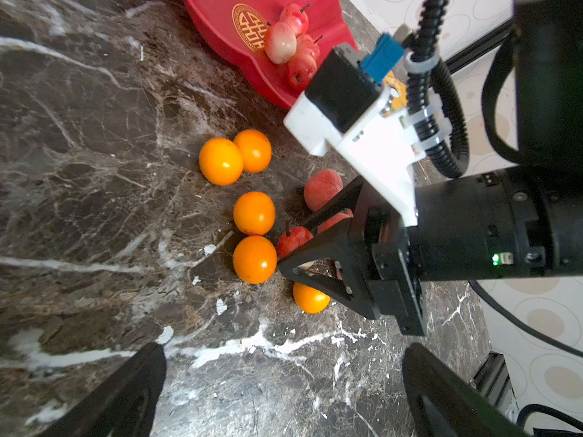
Measured only along the gripper's pointing direction, how far away from the fingertips is the red fruit bowl at [231, 24]? Give it in mm. Answer in a sentence.
The red fruit bowl at [231, 24] is 245 millimetres ahead.

For the next grasp on the red fruit bowl at [231, 24], shift left or shift right? Answer in a sentence.
That's left.

